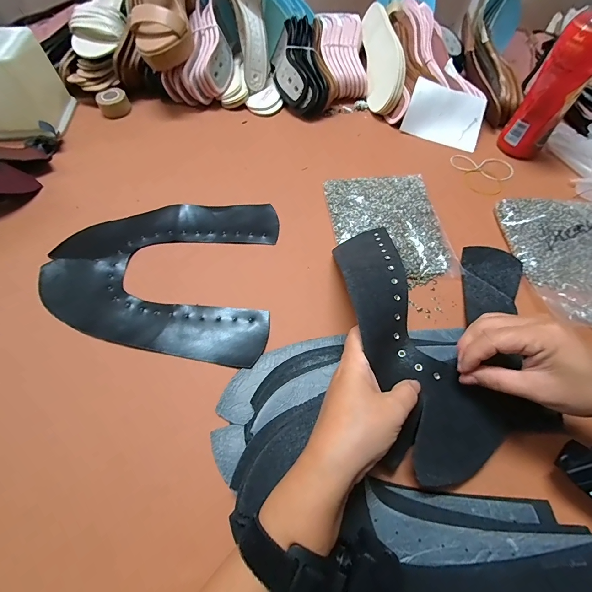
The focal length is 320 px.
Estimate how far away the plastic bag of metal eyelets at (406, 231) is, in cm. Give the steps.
Opposite edges: (324, 183), (456, 274)
Physical span ≈ 21.7 cm
Apparent span = √((456 − 324)² + (274 − 183)²) = 160 px
Depth = focal length × physical span / apparent span = 320 × 21.7 / 160 = 43.4 cm
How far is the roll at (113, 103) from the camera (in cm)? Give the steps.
Opposite edges: (106, 89), (121, 118)
Physical span ≈ 5.6 cm
Apparent span = √((121 − 106)² + (118 − 89)²) = 33 px
Depth = focal length × physical span / apparent span = 320 × 5.6 / 33 = 54.3 cm
